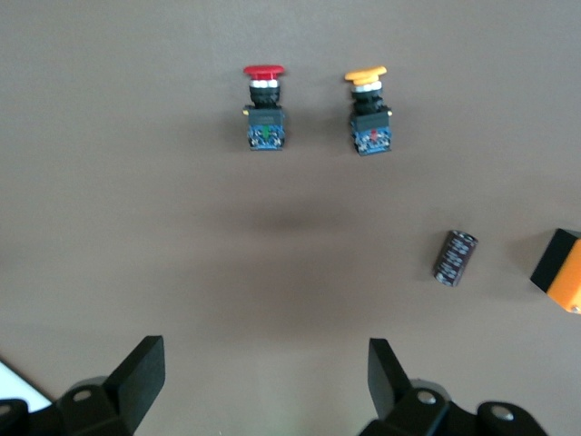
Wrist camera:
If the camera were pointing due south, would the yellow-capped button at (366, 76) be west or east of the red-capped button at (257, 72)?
west

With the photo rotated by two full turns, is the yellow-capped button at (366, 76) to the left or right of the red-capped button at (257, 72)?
right

